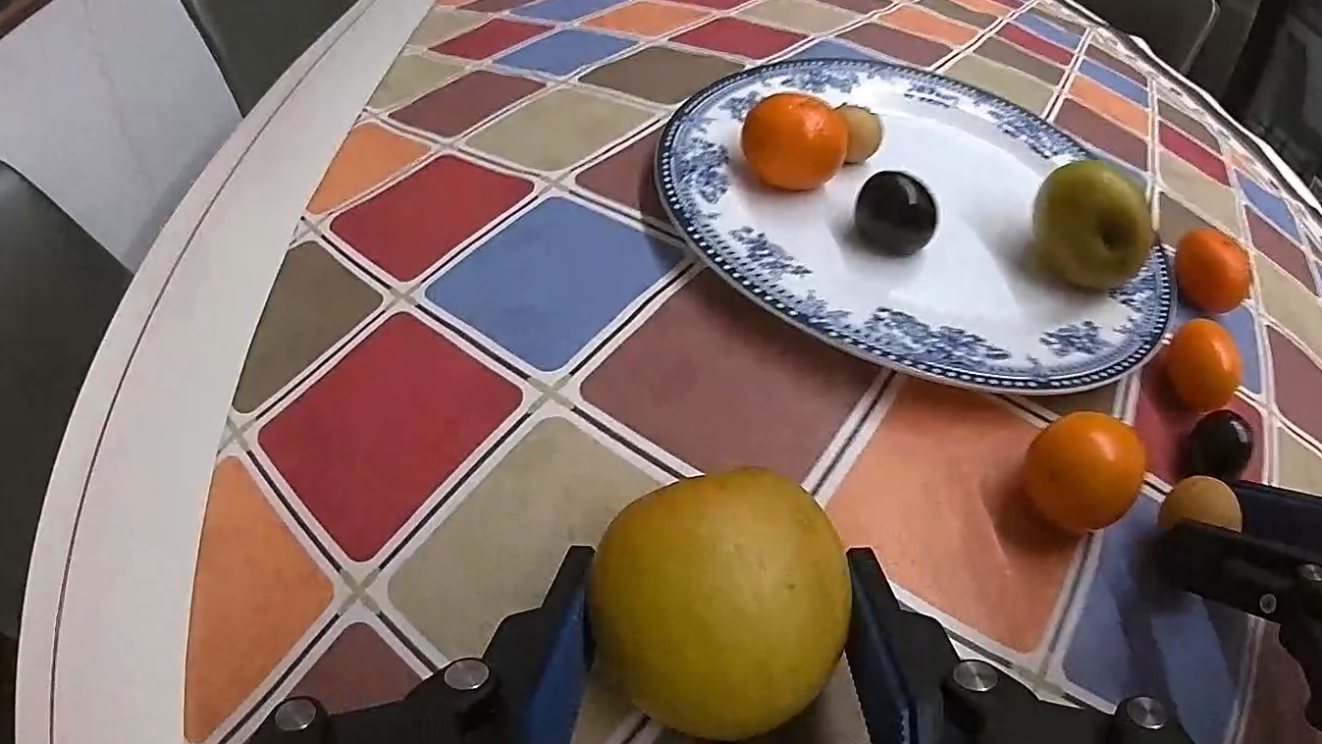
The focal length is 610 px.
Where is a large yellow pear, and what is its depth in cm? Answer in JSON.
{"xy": [717, 581], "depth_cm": 8.7}
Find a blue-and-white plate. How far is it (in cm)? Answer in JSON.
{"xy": [969, 311], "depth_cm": 18.5}
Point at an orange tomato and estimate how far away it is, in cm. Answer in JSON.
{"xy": [1083, 470], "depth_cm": 13.0}
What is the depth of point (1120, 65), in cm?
41.5
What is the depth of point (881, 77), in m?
0.276
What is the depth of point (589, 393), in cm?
16.7
